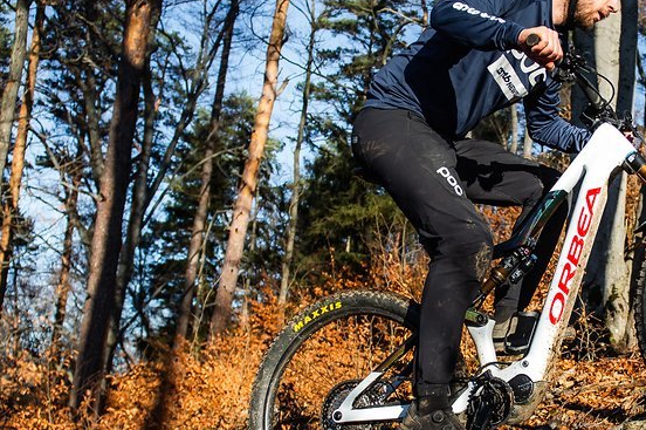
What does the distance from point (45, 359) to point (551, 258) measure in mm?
7667

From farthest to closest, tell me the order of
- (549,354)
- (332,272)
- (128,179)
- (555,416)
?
(332,272) > (128,179) > (555,416) > (549,354)

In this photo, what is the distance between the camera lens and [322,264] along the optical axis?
72.7 feet

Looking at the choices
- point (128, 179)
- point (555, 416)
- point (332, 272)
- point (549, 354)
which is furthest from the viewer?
point (332, 272)

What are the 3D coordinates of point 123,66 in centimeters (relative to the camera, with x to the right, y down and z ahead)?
(-269, -204, 1099)

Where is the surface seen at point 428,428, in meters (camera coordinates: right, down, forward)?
(0.45, 0.92, 2.99)

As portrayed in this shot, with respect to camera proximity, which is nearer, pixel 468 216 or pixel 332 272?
pixel 468 216

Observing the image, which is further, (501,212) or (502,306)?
(501,212)

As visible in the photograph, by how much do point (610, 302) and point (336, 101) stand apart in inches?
688

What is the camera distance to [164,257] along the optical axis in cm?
2948

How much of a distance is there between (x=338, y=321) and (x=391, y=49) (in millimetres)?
15533

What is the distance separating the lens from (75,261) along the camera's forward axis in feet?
78.2

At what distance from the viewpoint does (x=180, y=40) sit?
22.6 m

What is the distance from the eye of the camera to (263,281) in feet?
72.9

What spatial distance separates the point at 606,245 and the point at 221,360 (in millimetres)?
6455

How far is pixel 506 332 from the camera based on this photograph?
321cm

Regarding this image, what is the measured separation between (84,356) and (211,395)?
1826 mm

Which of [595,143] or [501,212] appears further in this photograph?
[501,212]

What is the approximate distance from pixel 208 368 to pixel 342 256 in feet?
32.9

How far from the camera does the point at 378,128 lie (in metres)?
3.27

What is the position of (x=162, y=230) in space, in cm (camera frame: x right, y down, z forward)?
(-584, 65, 2856)

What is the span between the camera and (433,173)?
3.11 m

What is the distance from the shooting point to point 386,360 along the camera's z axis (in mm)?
3462
